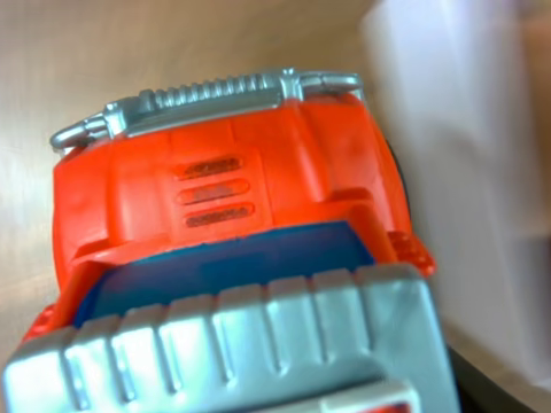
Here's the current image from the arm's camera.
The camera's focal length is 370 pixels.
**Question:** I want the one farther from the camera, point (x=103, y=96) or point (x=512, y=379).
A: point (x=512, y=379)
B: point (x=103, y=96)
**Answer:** A: point (x=512, y=379)

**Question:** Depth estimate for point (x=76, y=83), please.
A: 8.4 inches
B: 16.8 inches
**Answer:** A: 8.4 inches

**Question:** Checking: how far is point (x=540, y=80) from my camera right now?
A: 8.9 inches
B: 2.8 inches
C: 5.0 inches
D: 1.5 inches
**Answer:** A: 8.9 inches

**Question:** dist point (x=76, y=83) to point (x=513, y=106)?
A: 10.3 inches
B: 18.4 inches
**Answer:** A: 10.3 inches

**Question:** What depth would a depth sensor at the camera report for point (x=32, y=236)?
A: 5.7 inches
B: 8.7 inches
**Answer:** B: 8.7 inches

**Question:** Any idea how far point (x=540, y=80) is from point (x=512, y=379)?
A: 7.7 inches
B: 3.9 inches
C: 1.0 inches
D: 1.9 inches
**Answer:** A: 7.7 inches

